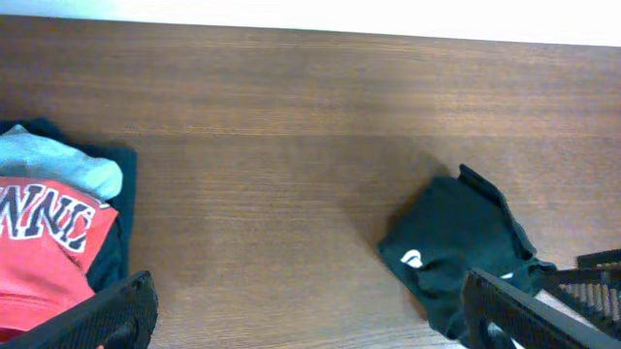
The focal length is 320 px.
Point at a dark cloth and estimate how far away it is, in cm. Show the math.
Position in the image: (458, 227)
Edge pixels: (412, 292), (511, 215)
Size in the image = sqrt((511 - 412)^2 + (292 - 215)^2) = 125 px
Actual size ≈ 13.5 cm
Distance from the camera = focal length * actual size / size in the image = 320 * 13.5 / 125 = 34.6 cm
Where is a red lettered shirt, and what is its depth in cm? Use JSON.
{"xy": [56, 221], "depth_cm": 24.4}
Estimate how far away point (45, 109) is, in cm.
35.7
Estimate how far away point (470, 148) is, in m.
0.421
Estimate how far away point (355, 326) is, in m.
0.359
